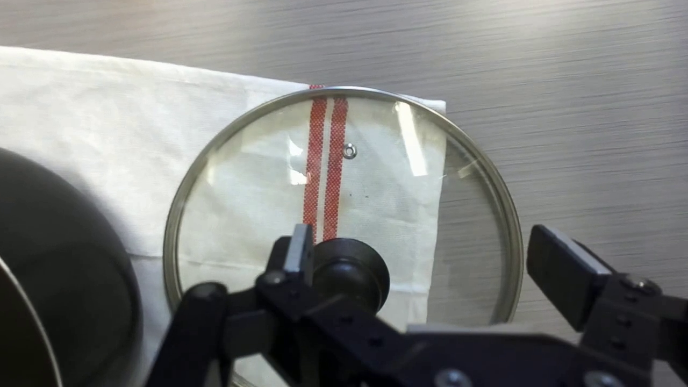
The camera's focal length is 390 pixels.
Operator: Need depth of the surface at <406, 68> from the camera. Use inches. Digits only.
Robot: 10.1
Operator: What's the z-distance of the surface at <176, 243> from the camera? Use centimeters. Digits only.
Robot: 28.1
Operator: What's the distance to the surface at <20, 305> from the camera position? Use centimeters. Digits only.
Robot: 29.6
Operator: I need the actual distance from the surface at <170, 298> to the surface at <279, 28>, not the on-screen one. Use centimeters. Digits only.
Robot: 20.3
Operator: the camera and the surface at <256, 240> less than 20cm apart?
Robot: no
